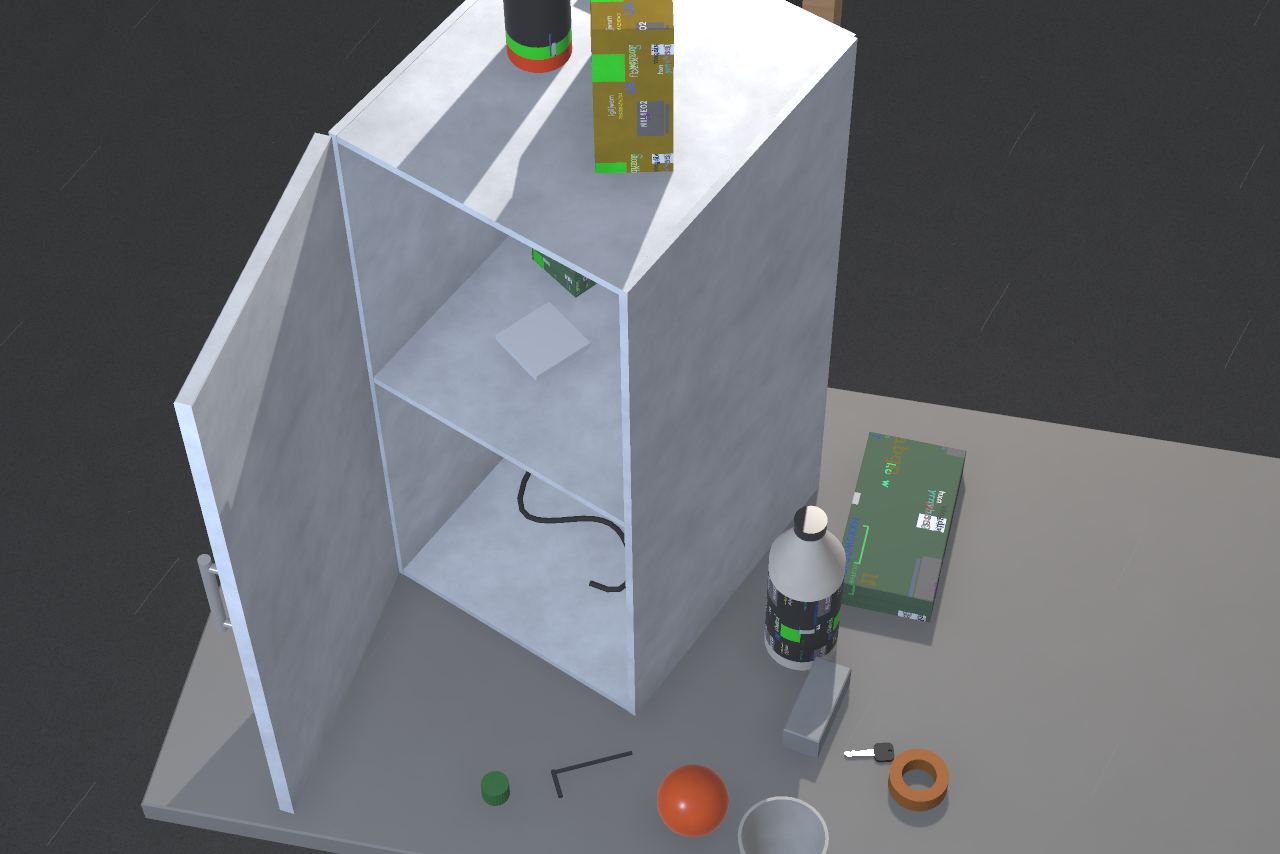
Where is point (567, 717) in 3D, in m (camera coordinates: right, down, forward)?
(-0.068, 0.272, 2.368)

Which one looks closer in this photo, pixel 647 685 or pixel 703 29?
pixel 703 29

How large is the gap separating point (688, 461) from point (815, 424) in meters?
0.289

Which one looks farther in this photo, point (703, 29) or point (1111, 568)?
point (1111, 568)

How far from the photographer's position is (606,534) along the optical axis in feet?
8.138

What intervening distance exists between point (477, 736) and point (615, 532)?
25.7cm

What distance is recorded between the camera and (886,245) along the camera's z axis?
12.226 ft

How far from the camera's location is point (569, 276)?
224.4cm

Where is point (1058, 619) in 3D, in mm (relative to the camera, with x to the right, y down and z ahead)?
(402, 185, 2428)

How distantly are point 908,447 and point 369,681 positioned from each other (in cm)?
57.7

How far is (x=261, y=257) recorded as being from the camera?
188.8 centimetres

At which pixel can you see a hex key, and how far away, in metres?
(581, 765), 2.334 metres

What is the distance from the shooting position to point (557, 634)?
95.01 inches

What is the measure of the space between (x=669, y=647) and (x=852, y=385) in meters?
1.275

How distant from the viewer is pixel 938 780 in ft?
7.562

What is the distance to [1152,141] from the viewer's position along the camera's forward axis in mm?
3844

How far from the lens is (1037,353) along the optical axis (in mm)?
3605

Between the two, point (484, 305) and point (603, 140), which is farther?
point (484, 305)
